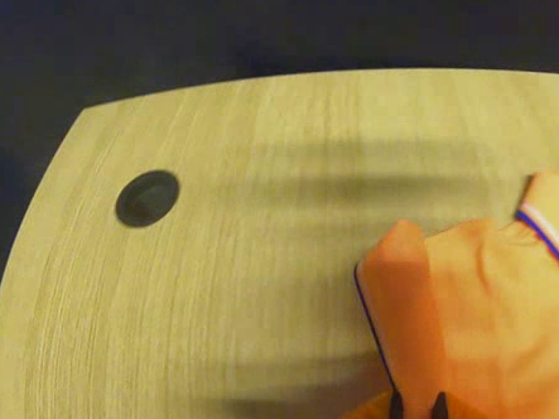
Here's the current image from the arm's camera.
1. What's the distance to the spot at pixel (305, 312) from the camera position? Use cm. Tell me briefly.
About 22.7 cm from the camera.
2. Find the distance between the spot at pixel (361, 230) and the camera. Use cm. Tell me briefly.
Estimated at 25.2 cm.
3. depth check: the spot at pixel (244, 242) vs the spot at pixel (361, 41), which is farther
Tell me briefly.
The spot at pixel (361, 41) is farther.
4. need distance the spot at pixel (244, 242) to the spot at pixel (305, 312)
Use cm. Tell me briefly.
The distance is about 7.0 cm.
5. At what distance from the camera does the spot at pixel (140, 302) appear? Use cm. Tell me briefly.
Close to 25.8 cm.
